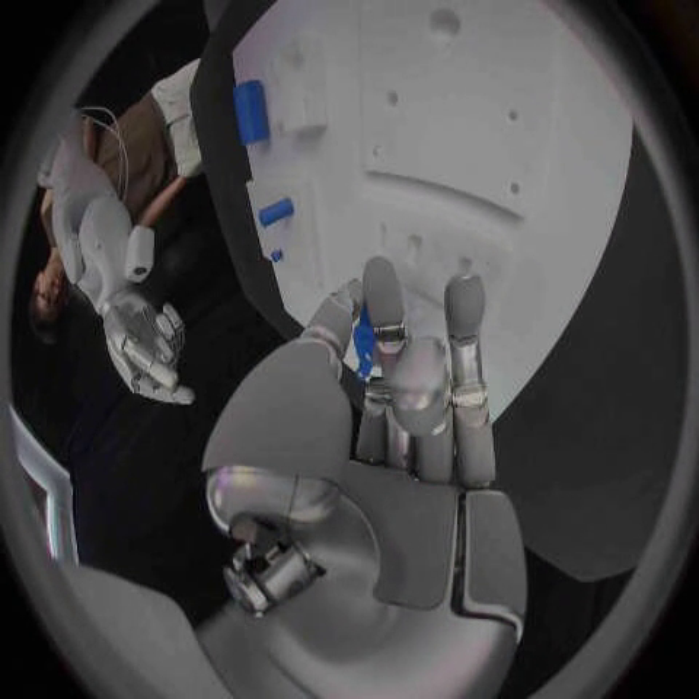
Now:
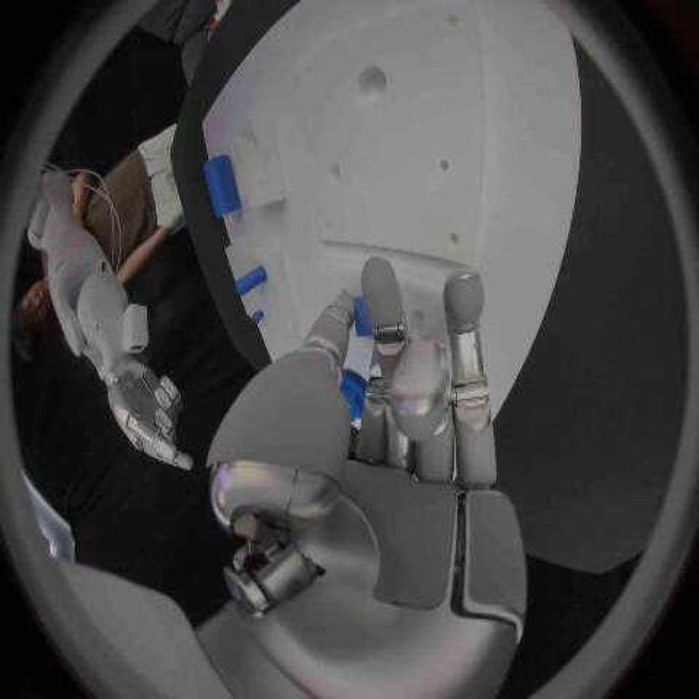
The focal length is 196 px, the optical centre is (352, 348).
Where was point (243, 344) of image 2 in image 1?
[255, 290]
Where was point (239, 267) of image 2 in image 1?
[260, 200]
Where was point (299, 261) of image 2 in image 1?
[333, 194]
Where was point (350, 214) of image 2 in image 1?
[403, 145]
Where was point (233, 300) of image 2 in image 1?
[248, 239]
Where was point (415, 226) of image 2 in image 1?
[476, 168]
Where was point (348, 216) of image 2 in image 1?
[401, 146]
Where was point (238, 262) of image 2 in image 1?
[259, 196]
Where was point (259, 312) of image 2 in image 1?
[278, 251]
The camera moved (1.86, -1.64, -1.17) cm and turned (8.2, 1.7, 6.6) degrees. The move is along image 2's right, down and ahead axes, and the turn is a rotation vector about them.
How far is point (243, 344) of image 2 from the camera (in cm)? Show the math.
In image 1: (255, 290)
Lens distortion: too large to triangulate
Estimated depth ≈ 51.6 cm
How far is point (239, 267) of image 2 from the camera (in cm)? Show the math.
In image 1: (260, 200)
Lens distortion: too large to triangulate
Estimated depth ≈ 24.9 cm
